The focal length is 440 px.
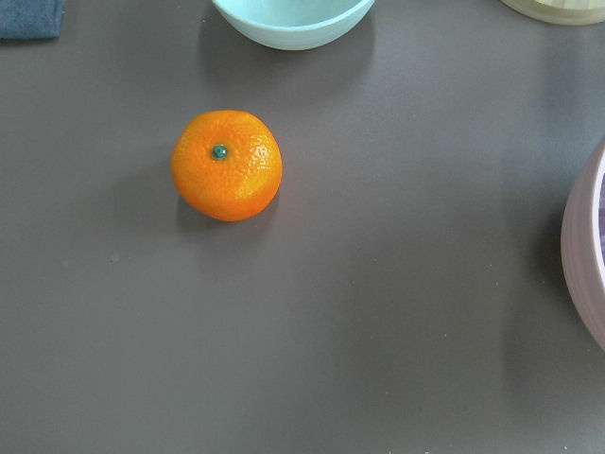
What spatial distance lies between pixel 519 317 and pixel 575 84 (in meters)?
0.177

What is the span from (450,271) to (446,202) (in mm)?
49

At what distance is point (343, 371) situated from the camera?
0.947 ft

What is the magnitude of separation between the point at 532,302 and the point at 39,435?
341mm

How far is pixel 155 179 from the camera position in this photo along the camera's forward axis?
1.063ft

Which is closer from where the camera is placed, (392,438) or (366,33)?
(392,438)

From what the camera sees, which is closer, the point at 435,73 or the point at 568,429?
the point at 568,429

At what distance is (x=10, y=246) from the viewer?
319mm

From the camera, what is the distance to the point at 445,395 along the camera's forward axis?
28.2 centimetres

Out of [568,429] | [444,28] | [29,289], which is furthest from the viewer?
[444,28]

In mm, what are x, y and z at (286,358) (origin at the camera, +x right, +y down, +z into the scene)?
(-11, 89, 292)

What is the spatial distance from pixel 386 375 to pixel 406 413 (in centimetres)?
2.6

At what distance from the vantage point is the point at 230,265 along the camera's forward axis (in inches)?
12.10

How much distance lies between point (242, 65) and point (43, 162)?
6.63 inches

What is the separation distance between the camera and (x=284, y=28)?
278 mm

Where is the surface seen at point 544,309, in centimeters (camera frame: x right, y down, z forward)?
(16.0, 5.6, 28.9)

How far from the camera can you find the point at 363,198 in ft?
1.024

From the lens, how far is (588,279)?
206 mm

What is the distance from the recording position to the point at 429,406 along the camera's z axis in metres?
0.281

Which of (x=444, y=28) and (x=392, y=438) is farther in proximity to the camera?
(x=444, y=28)

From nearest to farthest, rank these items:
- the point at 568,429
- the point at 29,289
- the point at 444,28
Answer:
the point at 568,429
the point at 29,289
the point at 444,28

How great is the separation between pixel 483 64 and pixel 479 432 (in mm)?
258

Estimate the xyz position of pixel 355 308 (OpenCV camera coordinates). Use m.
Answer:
(0.035, 0.056, 0.297)
